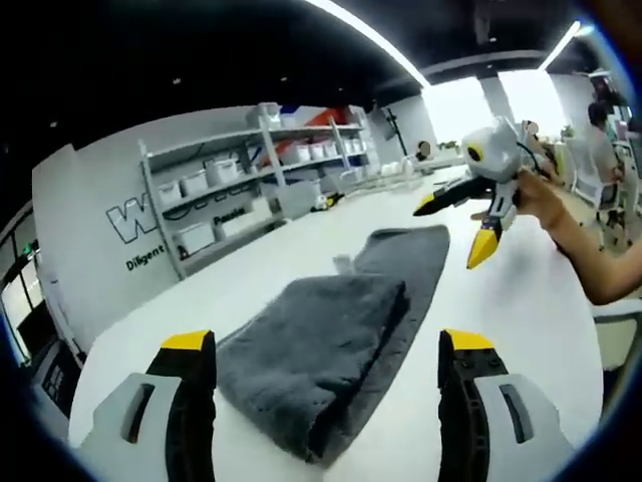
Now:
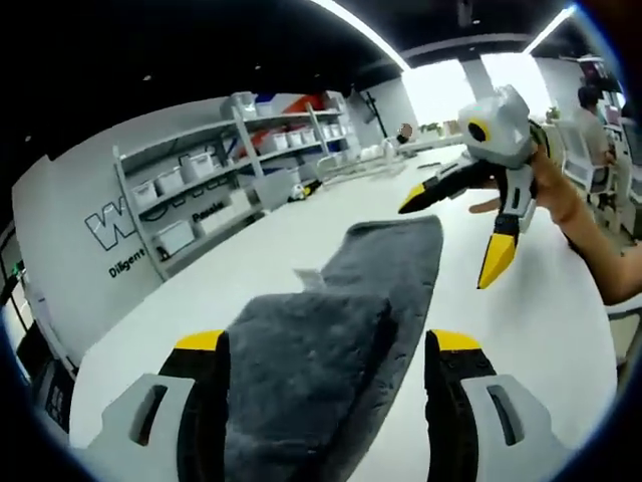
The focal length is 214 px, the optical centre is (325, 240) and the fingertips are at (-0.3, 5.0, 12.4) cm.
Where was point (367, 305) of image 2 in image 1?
[387, 282]
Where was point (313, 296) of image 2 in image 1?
[345, 277]
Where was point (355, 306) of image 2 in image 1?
[377, 283]
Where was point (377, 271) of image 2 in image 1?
[395, 265]
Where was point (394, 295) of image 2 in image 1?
[408, 281]
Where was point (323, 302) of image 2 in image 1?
[353, 281]
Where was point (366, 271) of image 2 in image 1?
[386, 266]
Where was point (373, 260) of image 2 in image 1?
[392, 258]
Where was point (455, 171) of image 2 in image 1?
[459, 184]
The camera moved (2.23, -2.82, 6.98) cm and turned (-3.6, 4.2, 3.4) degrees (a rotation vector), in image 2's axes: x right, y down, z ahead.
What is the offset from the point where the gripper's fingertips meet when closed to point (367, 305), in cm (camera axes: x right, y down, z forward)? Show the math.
In image 1: (387, 282)
Lens distortion: small
Without the rotation = (387, 282) rotated by (3.6, -4.2, -3.4) degrees = (372, 264)
Shift in y = 264 - 305 = -41 px
Pixels from centre = 264 - 240 = 24 px
Depth = (focal length × move down - pixels from centre × move ahead) / shift = (214 × (-2.82) - 24 × 6.98) / (-41) = (-603.48 - 167.52) / (-41) = -771 / (-41) = 18.8 cm
Right of the camera ≈ 3.9 cm
Down from the camera ≈ 6.0 cm
Offset = (right, down, depth) - fingertips = (3.9, 6.0, 18.8) - (-0.3, 5.0, 12.4) = (4.2, 1.0, 6.4) cm
Is that point where the fingertips would close? no
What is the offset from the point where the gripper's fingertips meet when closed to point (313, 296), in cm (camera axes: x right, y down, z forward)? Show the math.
In image 1: (345, 277)
Lens distortion: small
Without the rotation = (345, 277) rotated by (3.6, -4.2, -3.4) degrees = (331, 262)
Shift in y = 262 - 296 = -34 px
Pixels from centre = 262 - 240 = 22 px
Depth = (focal length × move down - pixels from centre × move ahead) / shift = (214 × (-2.82) - 22 × 6.98) / (-34) = (-603.48 - 153.56) / (-34) = -757.04 / (-34) = 22.3 cm
Right of the camera ≈ -1.3 cm
Down from the camera ≈ 6.0 cm
Offset = (right, down, depth) - fingertips = (-1.3, 6.0, 22.3) - (-0.3, 5.0, 12.4) = (-1.0, 1.0, 9.9) cm
Is that point where the fingertips would close? no
